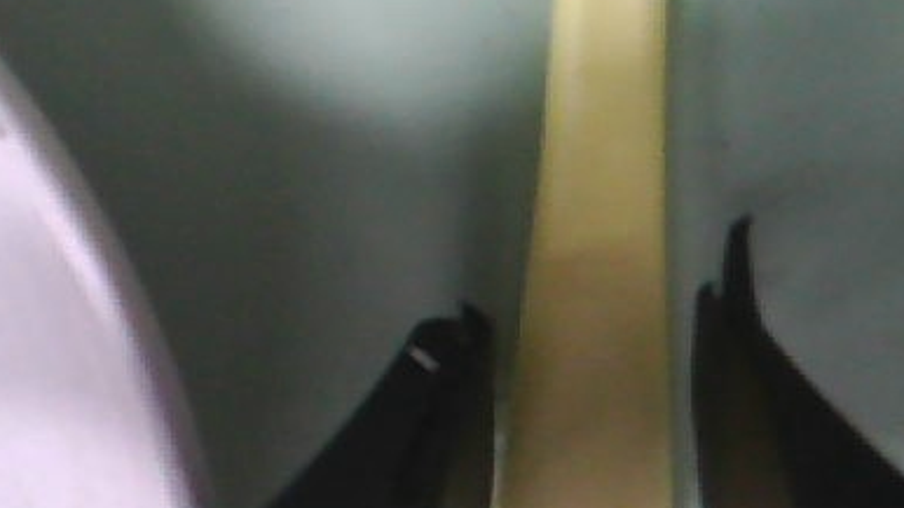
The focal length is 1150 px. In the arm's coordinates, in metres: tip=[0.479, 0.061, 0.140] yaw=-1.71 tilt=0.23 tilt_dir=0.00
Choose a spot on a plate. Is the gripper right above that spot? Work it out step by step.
Plate: pixel (12, 485)
Going straight down, the gripper lands at: (594, 379)
Offset right in the image ≈ -0.065 m
Offset up in the image ≈ -0.012 m
Image right, in the arm's axes = (cos(yaw), sin(yaw)) = (cos(-1.71), sin(-1.71)) = (-0.139, -0.990)
Image up, in the arm's axes = (-sin(yaw), cos(yaw)) = (0.990, -0.139)
Move = offset right * image right + offset up * image up = -0.065 * (-0.139, -0.990) + (-0.012) * (0.990, -0.139) = (-0.003, 0.066) m
New position = tip + move = (0.479, 0.061) + (-0.003, 0.066) = (0.476, 0.127) m
Distance to move = sqrt((-0.003)^2 + 0.066^2) = 0.066 m
Lined up (within 0.02 m)? 0.066 >= 0.02, so no
